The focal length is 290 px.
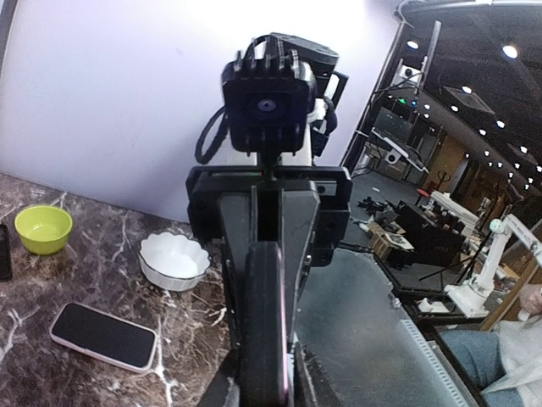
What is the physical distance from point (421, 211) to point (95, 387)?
3.812 meters

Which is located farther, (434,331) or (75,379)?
(434,331)

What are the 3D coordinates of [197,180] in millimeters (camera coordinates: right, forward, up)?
(-40, 175, 15)

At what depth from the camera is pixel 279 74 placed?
0.340ft

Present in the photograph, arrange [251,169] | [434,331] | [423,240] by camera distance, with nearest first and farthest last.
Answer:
[251,169] → [434,331] → [423,240]

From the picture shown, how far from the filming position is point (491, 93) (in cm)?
334.2

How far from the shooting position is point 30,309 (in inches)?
12.32

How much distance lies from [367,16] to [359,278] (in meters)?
0.718

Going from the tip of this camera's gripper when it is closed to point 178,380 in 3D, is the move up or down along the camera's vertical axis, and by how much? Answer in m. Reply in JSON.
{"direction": "down", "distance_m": 0.185}

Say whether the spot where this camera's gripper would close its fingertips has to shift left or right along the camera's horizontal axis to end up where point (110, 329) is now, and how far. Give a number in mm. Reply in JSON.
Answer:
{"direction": "left", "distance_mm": 221}

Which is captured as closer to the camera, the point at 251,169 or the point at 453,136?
the point at 251,169

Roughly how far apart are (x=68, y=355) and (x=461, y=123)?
5.453m

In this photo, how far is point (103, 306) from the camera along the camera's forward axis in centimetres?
39.2

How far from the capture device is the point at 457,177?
4297 mm

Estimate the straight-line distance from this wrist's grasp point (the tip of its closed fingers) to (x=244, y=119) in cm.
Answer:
9.9

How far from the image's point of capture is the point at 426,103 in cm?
398.4

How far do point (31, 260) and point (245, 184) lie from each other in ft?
1.534

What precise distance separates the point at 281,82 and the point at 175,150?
631mm

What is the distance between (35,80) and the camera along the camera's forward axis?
0.537m

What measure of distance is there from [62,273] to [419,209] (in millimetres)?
3958

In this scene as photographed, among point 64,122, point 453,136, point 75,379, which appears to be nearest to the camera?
point 75,379

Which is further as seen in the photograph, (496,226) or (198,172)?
(496,226)

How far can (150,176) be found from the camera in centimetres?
70.6

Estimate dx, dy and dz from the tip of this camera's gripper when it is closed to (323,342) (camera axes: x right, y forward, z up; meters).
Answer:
(0.113, 0.414, -0.208)

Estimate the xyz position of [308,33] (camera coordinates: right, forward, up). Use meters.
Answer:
(0.110, 0.620, 0.416)

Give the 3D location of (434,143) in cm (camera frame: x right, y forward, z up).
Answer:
(279.2, 414.3, 99.8)

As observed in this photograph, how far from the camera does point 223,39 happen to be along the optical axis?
0.594 meters
